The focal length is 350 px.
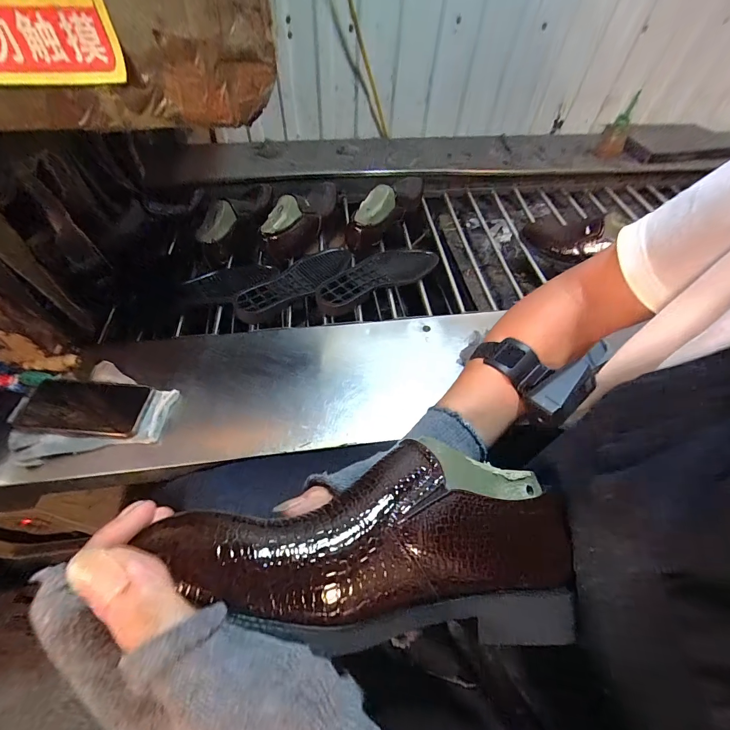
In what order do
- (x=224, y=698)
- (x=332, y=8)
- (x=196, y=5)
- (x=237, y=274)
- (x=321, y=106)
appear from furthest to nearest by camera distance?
(x=321, y=106) > (x=332, y=8) > (x=237, y=274) > (x=196, y=5) > (x=224, y=698)

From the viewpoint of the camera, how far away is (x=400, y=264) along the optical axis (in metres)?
0.733

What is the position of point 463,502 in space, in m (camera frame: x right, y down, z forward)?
(0.064, 0.089, 0.228)

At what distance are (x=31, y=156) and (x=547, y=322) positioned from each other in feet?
2.360

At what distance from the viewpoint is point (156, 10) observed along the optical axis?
266 millimetres

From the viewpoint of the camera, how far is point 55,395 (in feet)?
2.036

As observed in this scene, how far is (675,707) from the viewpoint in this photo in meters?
0.182

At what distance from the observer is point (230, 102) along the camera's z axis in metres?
0.306

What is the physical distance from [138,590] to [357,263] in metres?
0.661

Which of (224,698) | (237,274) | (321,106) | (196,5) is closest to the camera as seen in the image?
(224,698)

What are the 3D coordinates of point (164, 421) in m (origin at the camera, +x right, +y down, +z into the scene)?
(-0.275, 0.077, 0.486)

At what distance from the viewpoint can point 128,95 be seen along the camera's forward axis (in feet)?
0.977

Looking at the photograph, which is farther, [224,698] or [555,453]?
[555,453]

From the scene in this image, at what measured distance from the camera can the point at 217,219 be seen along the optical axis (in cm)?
69.8

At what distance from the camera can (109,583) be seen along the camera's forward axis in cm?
13.5

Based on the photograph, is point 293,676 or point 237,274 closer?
point 293,676

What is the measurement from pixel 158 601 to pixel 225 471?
1.098 feet

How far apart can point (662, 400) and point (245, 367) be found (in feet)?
1.616

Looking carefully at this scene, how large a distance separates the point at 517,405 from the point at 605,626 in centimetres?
16.7

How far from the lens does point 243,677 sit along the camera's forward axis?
0.435 ft

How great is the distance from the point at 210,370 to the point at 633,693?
21.53 inches

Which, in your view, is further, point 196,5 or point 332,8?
point 332,8

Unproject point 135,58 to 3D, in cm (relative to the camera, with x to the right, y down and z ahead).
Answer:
(-18.4, -24.6, 28.5)
